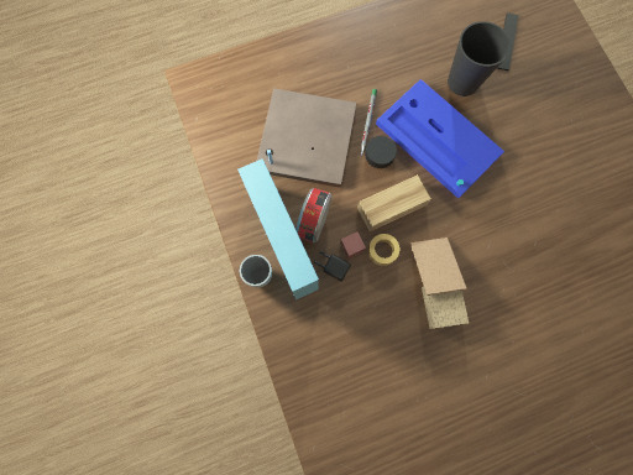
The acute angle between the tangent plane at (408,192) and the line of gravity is 90 degrees.
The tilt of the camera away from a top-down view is 13 degrees.
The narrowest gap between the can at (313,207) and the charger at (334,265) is 1.9 centimetres.
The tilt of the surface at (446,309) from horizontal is 0 degrees.
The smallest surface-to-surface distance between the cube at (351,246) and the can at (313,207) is 3.6 centimetres.
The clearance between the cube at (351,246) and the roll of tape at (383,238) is 0.7 centimetres.
